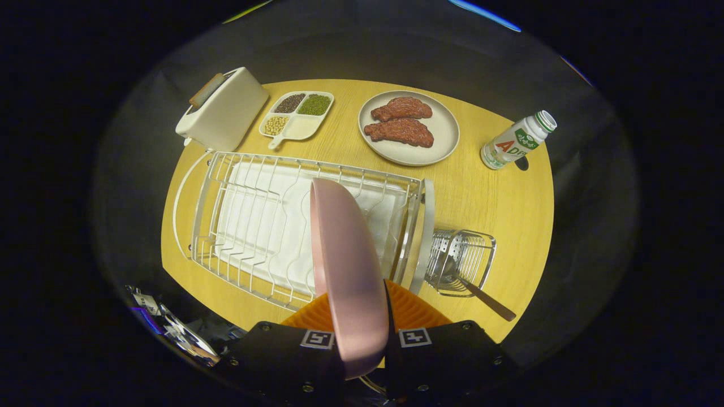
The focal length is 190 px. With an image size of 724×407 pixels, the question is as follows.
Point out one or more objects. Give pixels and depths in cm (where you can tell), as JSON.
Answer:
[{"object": "spoon", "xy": [481, 297]}, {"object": "white toaster", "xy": [223, 111]}, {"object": "round wooden table", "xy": [497, 208], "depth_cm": 31.4}, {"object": "pink plate", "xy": [345, 266], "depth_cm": 7.9}, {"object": "small wire basket", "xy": [461, 259]}, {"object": "wire dish rack", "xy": [249, 226]}]

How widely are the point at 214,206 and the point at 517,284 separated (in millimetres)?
719

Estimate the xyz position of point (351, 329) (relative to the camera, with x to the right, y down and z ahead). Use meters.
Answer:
(-0.007, 0.057, 0.062)

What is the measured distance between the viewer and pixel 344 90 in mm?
371

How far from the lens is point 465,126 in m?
0.347

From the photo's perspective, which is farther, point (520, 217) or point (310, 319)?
point (520, 217)

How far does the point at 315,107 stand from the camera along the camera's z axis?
34.9cm

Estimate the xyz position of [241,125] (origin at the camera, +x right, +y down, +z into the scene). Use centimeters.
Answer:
(-30.4, -23.6, 32.0)

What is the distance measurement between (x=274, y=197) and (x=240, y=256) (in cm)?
16.0

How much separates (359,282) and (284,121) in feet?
1.396

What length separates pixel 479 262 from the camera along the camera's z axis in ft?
0.961

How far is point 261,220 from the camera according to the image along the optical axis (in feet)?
1.031

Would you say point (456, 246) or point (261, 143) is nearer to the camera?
point (456, 246)

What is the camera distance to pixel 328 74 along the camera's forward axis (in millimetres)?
383

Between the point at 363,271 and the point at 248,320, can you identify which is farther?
the point at 248,320

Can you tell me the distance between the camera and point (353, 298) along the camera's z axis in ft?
0.233

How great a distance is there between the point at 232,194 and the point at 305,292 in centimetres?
27.8

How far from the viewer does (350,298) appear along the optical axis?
0.071 meters
